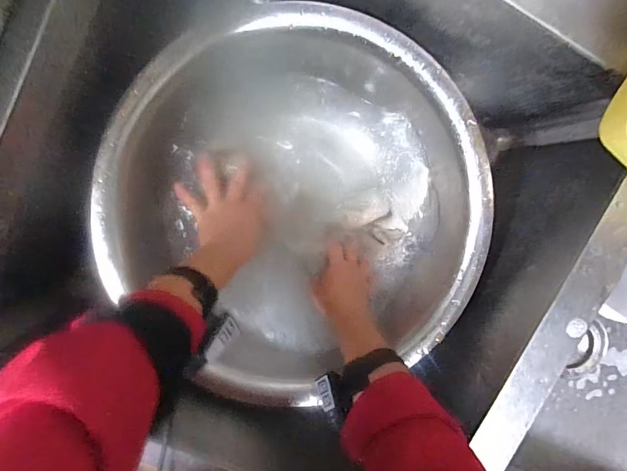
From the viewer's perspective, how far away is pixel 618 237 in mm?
398

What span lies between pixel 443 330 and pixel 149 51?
19.01 inches

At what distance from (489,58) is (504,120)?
5.30 inches

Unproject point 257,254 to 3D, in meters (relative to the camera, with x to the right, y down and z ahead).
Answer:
(-0.082, 0.028, 0.549)

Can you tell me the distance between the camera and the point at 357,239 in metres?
0.575

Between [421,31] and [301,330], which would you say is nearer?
[421,31]

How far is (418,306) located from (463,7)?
0.355 meters

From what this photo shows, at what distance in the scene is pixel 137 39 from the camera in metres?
0.392

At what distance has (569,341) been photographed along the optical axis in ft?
1.336

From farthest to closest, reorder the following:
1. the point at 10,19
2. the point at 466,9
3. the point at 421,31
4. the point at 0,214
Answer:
the point at 421,31
the point at 466,9
the point at 0,214
the point at 10,19

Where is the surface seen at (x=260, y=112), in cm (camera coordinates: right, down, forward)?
(-7.6, -17.3, 53.7)

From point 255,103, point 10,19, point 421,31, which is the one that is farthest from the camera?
point 255,103

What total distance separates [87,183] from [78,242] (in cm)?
6.6

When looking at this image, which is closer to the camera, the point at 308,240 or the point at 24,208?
the point at 24,208

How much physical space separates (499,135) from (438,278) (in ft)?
0.848

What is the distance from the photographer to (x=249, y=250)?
21.48 inches

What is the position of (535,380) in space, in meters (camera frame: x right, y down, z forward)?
(0.235, 0.154, 0.408)

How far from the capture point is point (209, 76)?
1.660 ft

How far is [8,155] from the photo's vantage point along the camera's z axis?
320mm

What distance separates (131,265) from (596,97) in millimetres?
563

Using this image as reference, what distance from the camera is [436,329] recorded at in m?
0.496

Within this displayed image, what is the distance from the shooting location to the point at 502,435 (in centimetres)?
40.1

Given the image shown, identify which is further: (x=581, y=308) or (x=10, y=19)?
(x=581, y=308)
